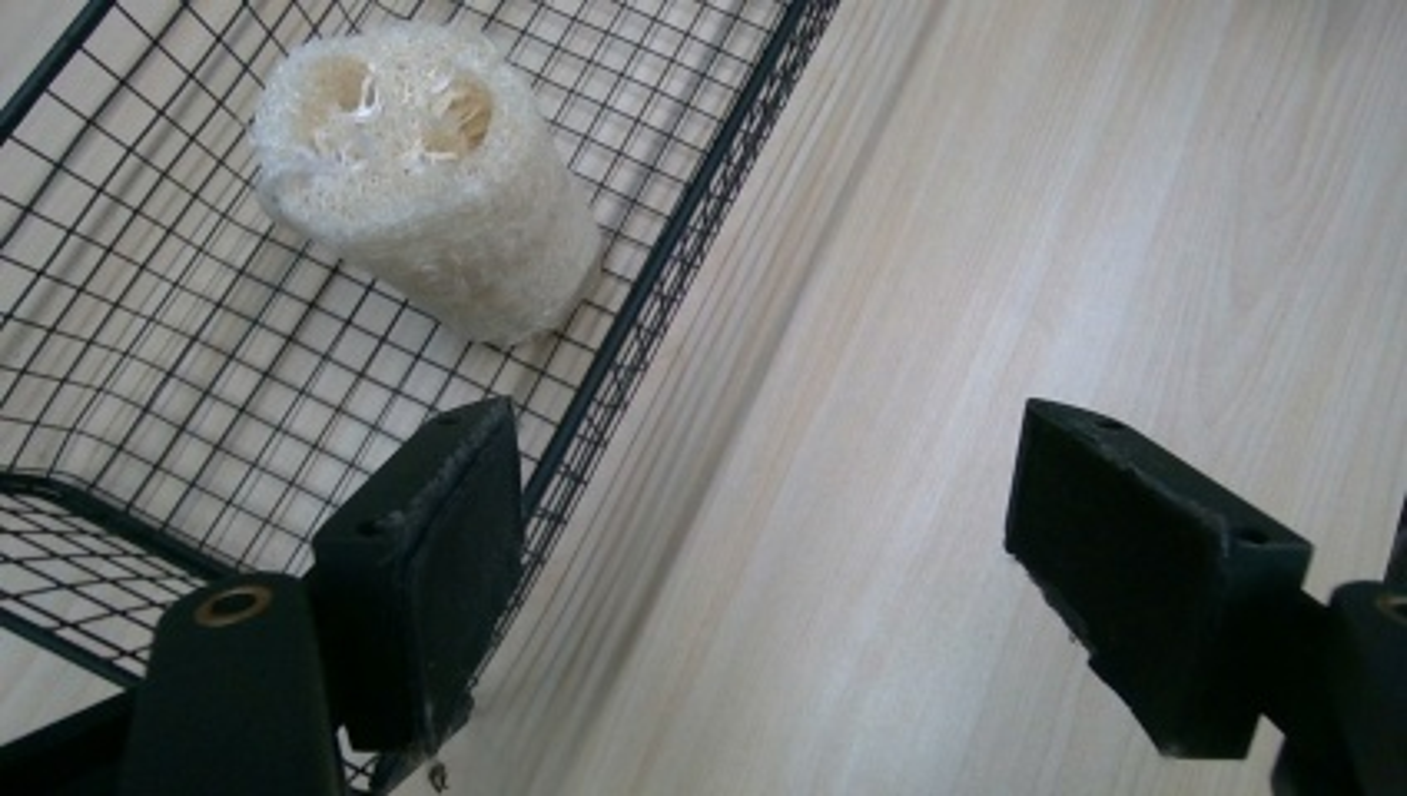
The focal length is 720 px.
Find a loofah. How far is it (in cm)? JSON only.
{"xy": [429, 174], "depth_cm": 15.3}
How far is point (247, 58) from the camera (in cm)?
24.6
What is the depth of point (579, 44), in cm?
25.3
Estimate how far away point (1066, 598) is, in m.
0.086
